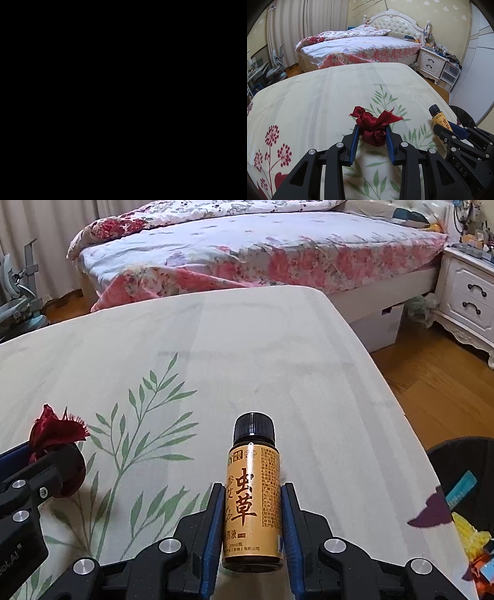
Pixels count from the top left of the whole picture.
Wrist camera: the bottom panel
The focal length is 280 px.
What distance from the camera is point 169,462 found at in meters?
0.16

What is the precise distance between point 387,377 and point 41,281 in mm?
2875

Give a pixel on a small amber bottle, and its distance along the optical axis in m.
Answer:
[253, 498], 0.102 m

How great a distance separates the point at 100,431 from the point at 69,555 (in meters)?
0.09

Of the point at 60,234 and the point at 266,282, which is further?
the point at 60,234

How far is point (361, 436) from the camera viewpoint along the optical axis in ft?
0.53

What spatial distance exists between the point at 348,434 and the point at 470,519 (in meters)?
0.23

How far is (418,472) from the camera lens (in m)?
0.14

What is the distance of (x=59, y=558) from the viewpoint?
0.11 metres

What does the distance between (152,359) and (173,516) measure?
0.496ft

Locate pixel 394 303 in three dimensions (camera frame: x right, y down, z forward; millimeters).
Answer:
(683, -472, 1159)

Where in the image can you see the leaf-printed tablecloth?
(253, 346)

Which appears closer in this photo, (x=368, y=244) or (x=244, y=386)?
(x=244, y=386)

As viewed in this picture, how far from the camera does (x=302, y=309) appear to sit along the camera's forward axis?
11.47 inches

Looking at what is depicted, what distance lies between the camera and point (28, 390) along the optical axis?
9.14 inches

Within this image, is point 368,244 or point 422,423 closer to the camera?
point 368,244

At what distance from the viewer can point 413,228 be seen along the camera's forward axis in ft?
3.94

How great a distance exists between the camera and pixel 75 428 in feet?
0.43

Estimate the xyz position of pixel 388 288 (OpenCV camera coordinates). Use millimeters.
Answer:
(605, -496, 1057)
